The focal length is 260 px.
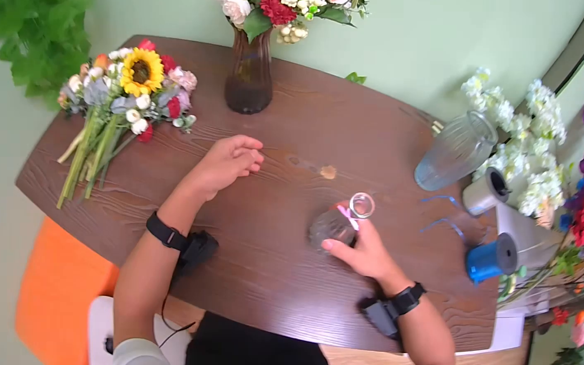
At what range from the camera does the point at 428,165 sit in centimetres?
46.8

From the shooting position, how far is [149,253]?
27.7 cm

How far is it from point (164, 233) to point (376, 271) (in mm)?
300

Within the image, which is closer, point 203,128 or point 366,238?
point 366,238

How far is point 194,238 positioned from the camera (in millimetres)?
329

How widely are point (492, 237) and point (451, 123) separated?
33.3 centimetres

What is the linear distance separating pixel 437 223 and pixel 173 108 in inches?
22.21

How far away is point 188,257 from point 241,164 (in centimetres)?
15.5

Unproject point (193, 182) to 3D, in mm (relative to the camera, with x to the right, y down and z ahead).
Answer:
(-130, 1, 318)

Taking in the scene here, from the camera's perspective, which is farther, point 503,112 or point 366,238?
point 503,112

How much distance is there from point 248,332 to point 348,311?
0.170m

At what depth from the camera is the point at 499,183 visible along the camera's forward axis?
0.429 metres

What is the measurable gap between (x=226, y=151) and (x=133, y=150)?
0.225m

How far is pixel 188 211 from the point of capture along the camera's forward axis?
326 millimetres

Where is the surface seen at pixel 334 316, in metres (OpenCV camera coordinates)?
(0.068, 0.213, 0.359)

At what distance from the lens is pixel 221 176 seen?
1.094ft

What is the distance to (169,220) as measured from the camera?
1.017 ft

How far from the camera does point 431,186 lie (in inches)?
19.18

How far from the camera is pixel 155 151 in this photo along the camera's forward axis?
0.434 m

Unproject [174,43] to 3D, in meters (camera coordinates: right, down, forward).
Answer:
(-0.377, -0.441, 0.660)
